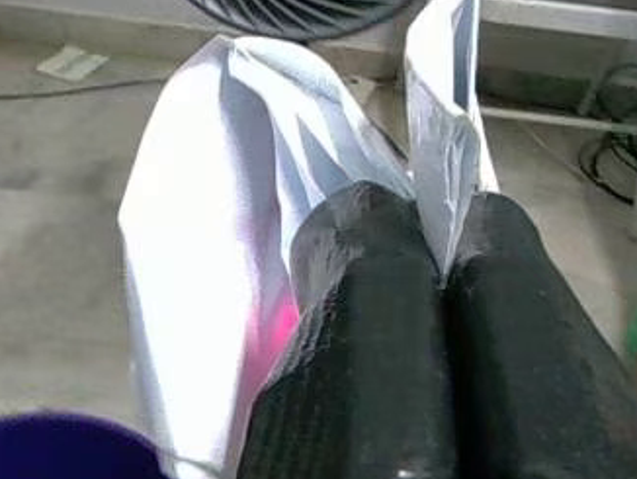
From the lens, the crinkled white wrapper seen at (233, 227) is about 4.7 in away.
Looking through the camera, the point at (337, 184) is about 4.3 in away.
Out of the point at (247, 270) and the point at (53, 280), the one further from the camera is the point at (53, 280).
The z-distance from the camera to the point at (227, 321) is 4.5 in.
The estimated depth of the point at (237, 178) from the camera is 4.7 in.
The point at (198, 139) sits 4.8 in from the camera.
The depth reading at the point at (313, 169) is 4.4 in.
